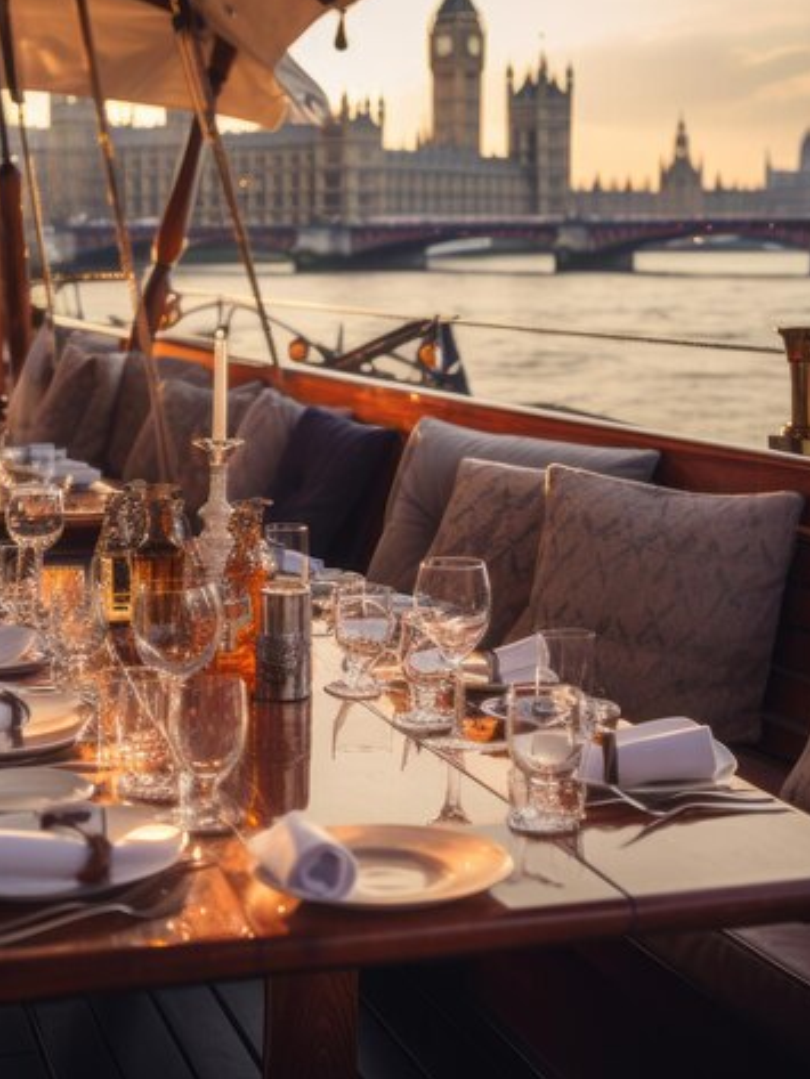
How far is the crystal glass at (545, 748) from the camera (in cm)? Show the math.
Endpoints: (544, 683), (548, 836)
True size ≈ 16.3 cm
Apparent size = √((548 - 544)² + (836 - 683)²) = 153 px
Focal length ≈ 1750 px
Depth = focal length · true size / apparent size = 1750 · 16.3 / 153 = 186.4 cm
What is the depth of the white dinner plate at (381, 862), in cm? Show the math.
Endpoints: (248, 851), (513, 868)
True size ≈ 25.8 cm
Apparent size = √((513 - 248)² + (868 - 851)²) = 266 px
Depth = focal length · true size / apparent size = 1750 · 25.8 / 266 = 169.7 cm
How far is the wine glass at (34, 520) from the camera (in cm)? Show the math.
Endpoints: (37, 484), (37, 556)
True size ≈ 12.4 cm
Apparent size = 556 - 484 = 72 px
Depth = focal length · true size / apparent size = 1750 · 12.4 / 72 = 301.4 cm
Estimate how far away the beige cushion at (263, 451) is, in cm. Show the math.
Endpoints: (280, 392), (233, 501)
True size ≈ 34.5 cm
Apparent size = √((280 - 233)² + (501 - 392)²) = 119 px
Depth = focal length · true size / apparent size = 1750 · 34.5 / 119 = 507.4 cm
